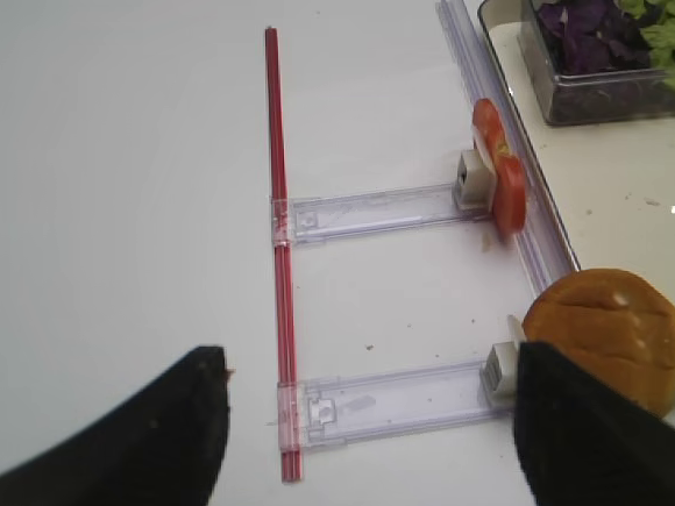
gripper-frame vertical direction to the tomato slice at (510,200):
down
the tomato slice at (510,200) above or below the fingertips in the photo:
above
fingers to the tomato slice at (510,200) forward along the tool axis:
9.1 in
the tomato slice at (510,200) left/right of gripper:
right
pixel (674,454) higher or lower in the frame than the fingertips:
lower
